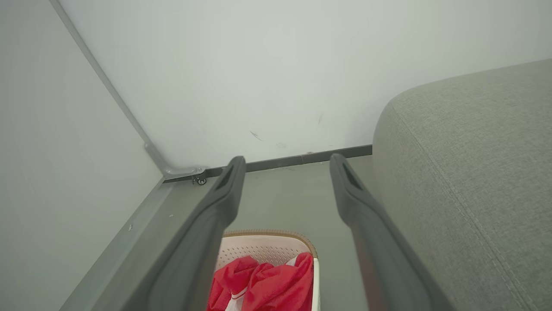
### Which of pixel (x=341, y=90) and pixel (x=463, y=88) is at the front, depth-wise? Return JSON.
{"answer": "pixel (x=463, y=88)"}

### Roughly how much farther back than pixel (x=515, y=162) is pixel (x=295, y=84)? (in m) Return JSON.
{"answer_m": 0.515}

